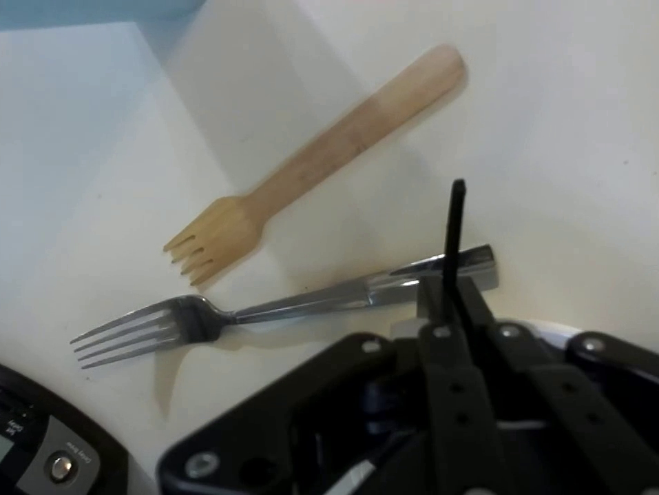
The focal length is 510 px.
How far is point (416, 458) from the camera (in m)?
0.088
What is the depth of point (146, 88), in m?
0.218
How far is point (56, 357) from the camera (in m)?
0.272
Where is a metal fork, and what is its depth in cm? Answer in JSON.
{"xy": [180, 321], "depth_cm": 24.2}
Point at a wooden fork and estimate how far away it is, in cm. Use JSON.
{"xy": [220, 236], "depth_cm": 22.8}
